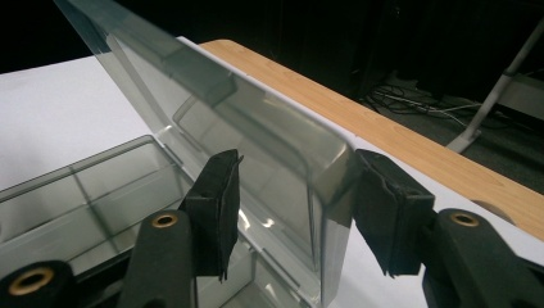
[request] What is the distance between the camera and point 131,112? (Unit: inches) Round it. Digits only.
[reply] 13
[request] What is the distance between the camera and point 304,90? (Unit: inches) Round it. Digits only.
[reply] 18
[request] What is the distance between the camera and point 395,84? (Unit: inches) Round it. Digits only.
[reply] 74
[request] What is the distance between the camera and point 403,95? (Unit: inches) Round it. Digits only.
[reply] 71
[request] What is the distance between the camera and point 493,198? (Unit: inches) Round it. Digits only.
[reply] 12
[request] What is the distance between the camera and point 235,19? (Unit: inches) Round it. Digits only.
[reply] 45
